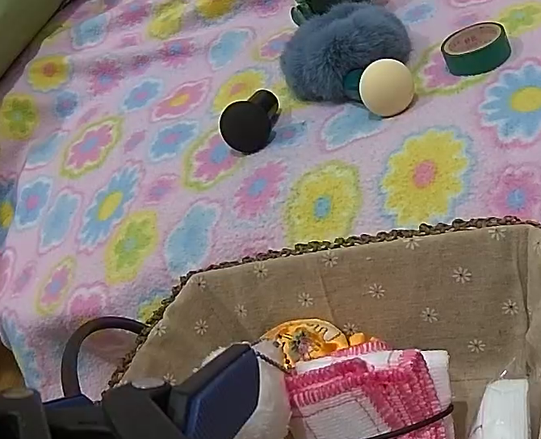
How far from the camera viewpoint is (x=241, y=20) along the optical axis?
61.4cm

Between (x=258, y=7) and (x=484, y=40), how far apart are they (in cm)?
29.4

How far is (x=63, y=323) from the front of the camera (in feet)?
1.482

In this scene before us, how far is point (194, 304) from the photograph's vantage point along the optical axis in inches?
14.75

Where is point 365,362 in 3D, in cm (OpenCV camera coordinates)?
(4.0, 6.3, 25.8)

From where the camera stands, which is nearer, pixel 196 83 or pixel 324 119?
pixel 324 119

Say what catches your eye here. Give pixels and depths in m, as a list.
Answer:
- white tissue pack [496,435]: 0.234 m
- pink-edged folded cloth [371,419]: 0.261 m

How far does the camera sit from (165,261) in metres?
0.417

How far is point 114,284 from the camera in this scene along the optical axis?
431 millimetres

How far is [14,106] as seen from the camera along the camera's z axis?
2.043 ft

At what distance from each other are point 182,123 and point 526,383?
372 mm

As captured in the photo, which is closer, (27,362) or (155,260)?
(155,260)

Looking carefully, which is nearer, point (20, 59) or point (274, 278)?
point (274, 278)

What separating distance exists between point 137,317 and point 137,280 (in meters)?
0.026

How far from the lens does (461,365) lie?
1.077 ft

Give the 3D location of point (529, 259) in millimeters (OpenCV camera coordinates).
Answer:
(128, 21, 282)

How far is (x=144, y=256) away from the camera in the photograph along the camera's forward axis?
42.8cm

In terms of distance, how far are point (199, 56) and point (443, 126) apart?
0.330 metres
